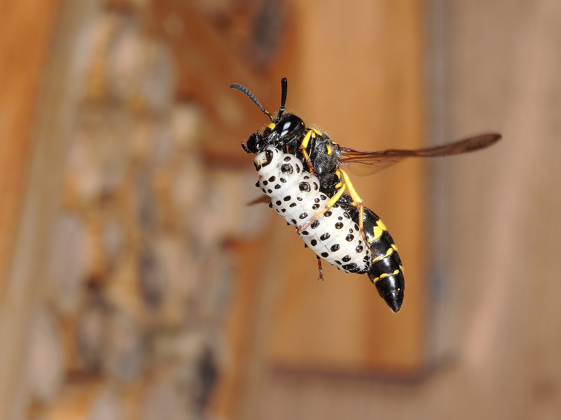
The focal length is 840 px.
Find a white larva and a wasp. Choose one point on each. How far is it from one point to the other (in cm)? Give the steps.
White larva: at (306, 205), depth ≈ 5.0 cm
Wasp: at (333, 193), depth ≈ 5.3 cm
Difference in the image plane ≈ 0.2 cm
Depth difference = 5.3 − 5.0 = 0.3 cm
Distance = √(difference in the image plane² + depth difference²) = √(0.2² + 0.3²) = 0.4 cm
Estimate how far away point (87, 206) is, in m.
0.077
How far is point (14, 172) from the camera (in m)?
0.059
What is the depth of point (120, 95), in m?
0.079
